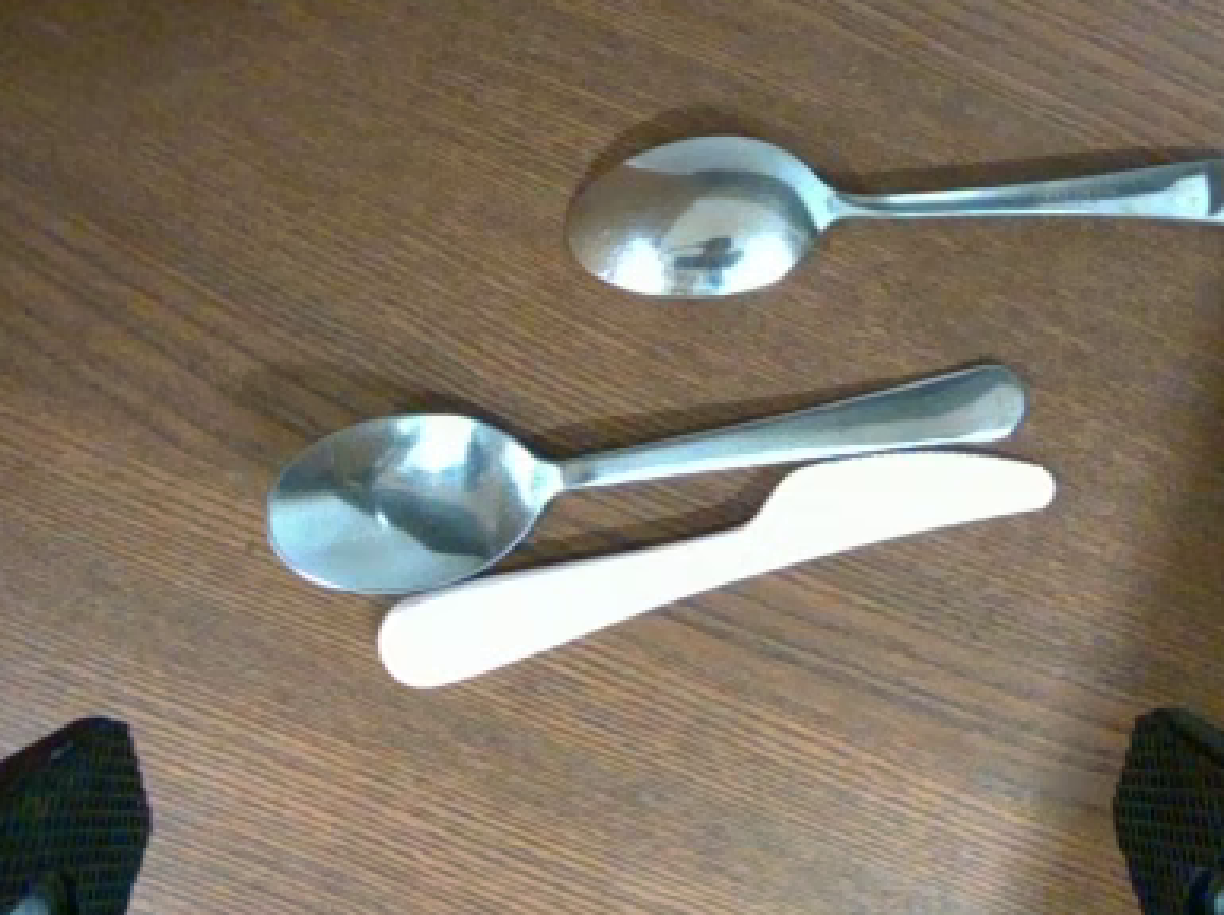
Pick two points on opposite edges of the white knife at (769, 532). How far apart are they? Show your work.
Real size ≈ 16.6 cm
Edges: (378, 649), (1012, 461)
Size in pixels = √((1012 - 378)² + (649 - 461)²) = 661 px
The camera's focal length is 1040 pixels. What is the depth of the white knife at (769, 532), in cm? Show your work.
Depth = focal length · real size / size in pixels = 1040 · 16.6 / 661 = 26.1 cm
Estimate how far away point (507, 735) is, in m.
0.25
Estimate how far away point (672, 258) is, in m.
0.27
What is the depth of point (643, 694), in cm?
25.3
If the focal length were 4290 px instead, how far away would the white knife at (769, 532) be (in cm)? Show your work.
Depth = focal length · real size / size in pixels = 4290 · 16.6 / 661 = 107.7 cm
